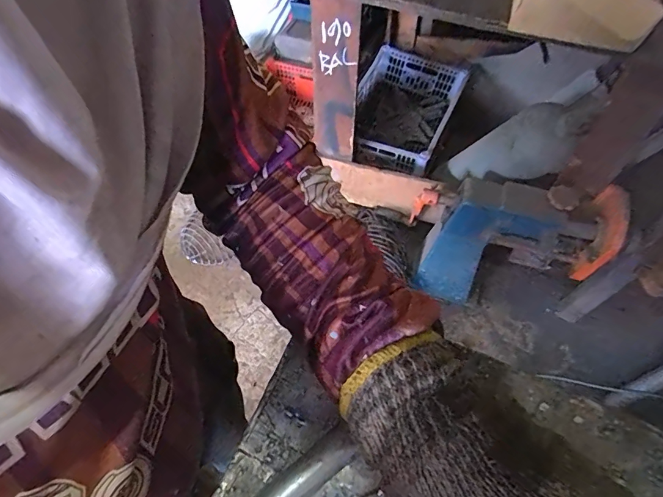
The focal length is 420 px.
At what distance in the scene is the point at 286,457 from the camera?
12.06 inches

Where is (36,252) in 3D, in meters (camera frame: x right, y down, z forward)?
(-0.116, 0.002, 0.158)

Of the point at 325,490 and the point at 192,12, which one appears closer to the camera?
the point at 192,12

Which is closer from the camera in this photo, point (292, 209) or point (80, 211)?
point (80, 211)

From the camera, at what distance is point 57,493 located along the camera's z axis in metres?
0.202

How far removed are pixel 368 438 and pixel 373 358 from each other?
1.52 inches

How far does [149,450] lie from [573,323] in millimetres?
1413

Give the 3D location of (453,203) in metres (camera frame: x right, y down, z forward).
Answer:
(0.303, -0.114, 1.078)

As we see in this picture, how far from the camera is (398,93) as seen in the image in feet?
5.150

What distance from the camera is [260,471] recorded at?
300 millimetres

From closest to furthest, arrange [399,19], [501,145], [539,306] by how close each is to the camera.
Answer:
[501,145] → [539,306] → [399,19]

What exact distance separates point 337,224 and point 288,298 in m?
0.058

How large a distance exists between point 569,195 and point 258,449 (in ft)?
3.063

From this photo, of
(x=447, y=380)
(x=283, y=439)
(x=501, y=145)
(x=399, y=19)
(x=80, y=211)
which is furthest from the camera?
(x=399, y=19)

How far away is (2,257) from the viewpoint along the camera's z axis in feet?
0.506

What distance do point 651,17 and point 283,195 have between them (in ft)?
2.435

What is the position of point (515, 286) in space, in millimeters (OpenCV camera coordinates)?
(639, 134, 1516)

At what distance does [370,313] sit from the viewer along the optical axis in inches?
9.01

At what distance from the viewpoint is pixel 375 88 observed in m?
1.582

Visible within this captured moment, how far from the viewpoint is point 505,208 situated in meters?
1.038

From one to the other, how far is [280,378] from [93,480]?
0.145m

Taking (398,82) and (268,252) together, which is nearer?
(268,252)

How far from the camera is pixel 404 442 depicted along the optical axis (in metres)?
0.200
